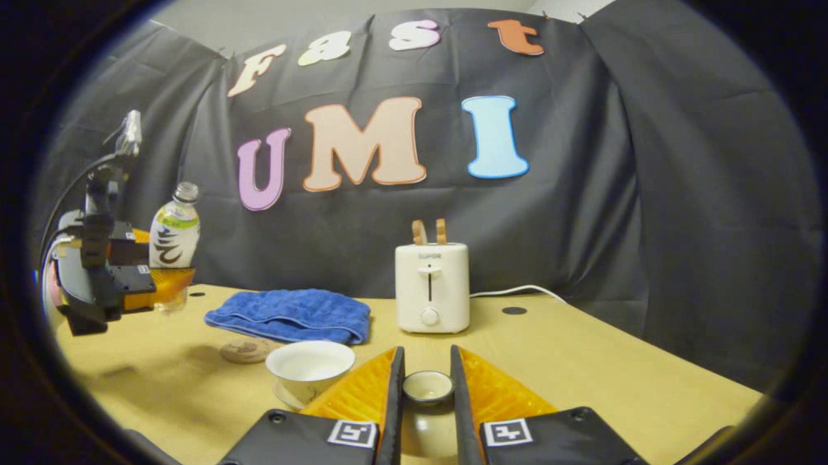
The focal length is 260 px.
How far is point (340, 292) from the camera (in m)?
0.807
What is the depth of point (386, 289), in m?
0.803
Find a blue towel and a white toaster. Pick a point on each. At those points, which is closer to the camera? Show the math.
Blue towel: at (292, 316), depth: about 42.5 cm
White toaster: at (431, 264), depth: about 47.2 cm
Depths: 42.5 < 47.2
Closer to the camera: blue towel
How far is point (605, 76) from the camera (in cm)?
67.8
